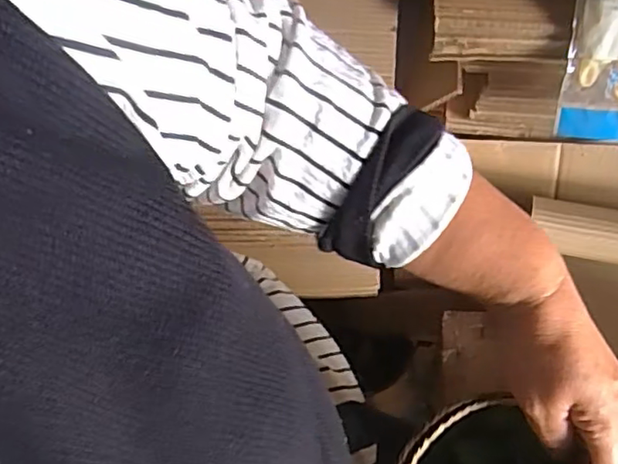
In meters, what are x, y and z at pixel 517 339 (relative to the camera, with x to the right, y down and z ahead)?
(0.115, 0.059, 0.315)

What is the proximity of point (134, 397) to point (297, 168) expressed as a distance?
0.562ft

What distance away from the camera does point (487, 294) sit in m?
0.32

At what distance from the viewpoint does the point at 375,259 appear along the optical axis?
1.130 feet

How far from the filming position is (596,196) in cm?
65.9

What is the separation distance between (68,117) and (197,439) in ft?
0.32

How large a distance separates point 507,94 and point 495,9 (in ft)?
0.33

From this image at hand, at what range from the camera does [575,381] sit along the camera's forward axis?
11.68 inches

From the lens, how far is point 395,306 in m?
0.79

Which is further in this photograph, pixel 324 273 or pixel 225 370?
pixel 324 273

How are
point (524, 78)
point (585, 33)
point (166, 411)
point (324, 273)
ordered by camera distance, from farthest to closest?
point (324, 273) → point (524, 78) → point (585, 33) → point (166, 411)

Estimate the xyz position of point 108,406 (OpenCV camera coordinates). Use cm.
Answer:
(-5.2, 4.7, 17.1)

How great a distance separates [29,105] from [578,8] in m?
0.51

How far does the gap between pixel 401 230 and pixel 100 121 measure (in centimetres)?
17.2

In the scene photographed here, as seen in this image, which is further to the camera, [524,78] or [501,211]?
[524,78]

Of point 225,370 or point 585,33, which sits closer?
point 225,370

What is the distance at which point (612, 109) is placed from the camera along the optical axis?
22.39 inches

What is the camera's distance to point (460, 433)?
0.38 m

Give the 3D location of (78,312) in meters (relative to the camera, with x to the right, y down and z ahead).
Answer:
(-0.060, 0.022, 0.174)

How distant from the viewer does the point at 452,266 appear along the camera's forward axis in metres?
0.32

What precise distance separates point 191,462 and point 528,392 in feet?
0.66

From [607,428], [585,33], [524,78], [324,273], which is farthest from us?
[324,273]

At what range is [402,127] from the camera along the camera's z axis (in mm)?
325
